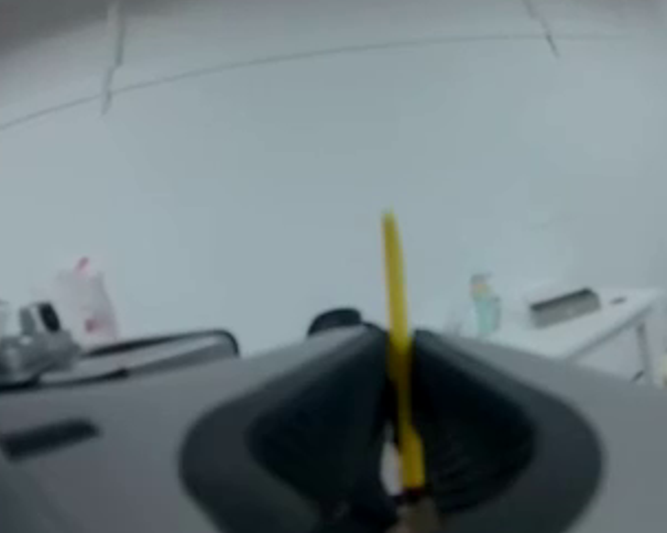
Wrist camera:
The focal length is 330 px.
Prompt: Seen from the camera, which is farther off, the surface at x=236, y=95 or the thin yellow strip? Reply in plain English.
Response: The farther one is the surface at x=236, y=95.

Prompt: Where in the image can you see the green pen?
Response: This photo doesn't show any green pen.

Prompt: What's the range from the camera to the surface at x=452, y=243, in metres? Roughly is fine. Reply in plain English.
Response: It's about 1.4 meters away.

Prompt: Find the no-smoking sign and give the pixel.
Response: I can't tell, because I don't see any no-smoking sign.

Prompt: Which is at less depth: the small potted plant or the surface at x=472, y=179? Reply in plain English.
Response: I don't see any small potted plant in this image.

